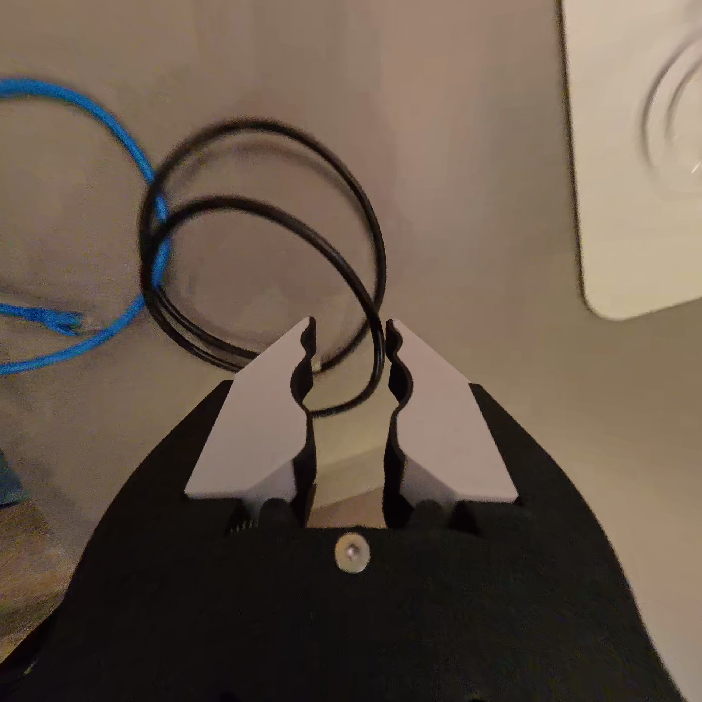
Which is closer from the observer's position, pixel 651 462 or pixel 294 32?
pixel 294 32

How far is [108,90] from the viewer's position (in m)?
0.173

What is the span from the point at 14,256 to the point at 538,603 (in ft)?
1.006

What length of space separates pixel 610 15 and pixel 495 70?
6.8 centimetres

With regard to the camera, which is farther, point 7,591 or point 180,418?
point 7,591

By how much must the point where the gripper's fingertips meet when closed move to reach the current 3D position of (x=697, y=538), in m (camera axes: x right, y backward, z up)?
(0.323, -0.122, -0.189)

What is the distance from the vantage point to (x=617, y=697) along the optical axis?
37 mm

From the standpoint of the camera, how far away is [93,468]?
0.761 feet

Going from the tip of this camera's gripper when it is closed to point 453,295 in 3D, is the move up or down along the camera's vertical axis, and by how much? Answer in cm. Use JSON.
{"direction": "up", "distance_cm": 2.5}

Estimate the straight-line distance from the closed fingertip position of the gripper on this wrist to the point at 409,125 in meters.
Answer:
0.135

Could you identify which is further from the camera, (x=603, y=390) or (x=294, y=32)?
(x=603, y=390)

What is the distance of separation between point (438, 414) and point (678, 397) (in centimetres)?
29.0

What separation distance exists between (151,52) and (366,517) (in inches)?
13.81

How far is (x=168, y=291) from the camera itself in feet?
0.667

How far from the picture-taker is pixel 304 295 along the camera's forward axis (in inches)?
8.20

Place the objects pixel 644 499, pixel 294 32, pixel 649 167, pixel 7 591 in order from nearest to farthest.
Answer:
pixel 294 32, pixel 649 167, pixel 644 499, pixel 7 591

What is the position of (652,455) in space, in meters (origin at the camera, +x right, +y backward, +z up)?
(0.258, -0.252, -0.089)

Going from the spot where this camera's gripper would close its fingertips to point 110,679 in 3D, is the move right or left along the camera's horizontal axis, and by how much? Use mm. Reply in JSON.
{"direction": "left", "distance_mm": 31}

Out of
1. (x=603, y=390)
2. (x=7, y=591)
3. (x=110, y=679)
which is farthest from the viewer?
(x=7, y=591)

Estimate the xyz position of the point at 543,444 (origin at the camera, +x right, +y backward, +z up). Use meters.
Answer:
(0.161, -0.245, -0.078)

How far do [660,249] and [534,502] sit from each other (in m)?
0.251

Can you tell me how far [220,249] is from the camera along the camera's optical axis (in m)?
0.198

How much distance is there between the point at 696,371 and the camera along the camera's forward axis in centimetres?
23.5

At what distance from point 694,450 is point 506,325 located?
0.208 metres

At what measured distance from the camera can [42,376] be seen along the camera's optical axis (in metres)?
0.213

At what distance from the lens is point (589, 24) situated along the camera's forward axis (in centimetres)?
17.2

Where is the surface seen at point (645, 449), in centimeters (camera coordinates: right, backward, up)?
(25.0, -25.0, -8.4)
